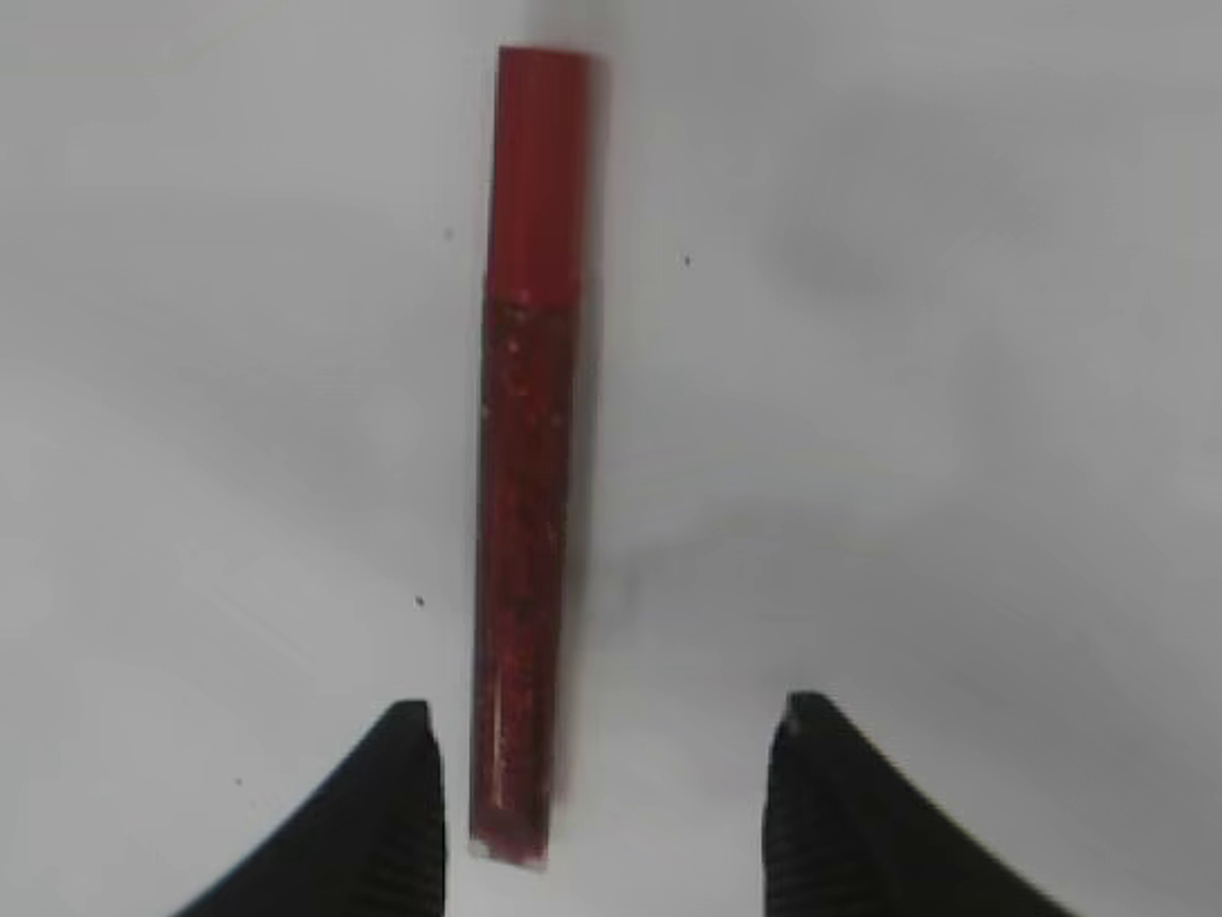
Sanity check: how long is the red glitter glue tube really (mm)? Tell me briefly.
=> About 129 mm, I think.
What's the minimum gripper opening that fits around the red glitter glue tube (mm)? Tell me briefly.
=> 15 mm wide.
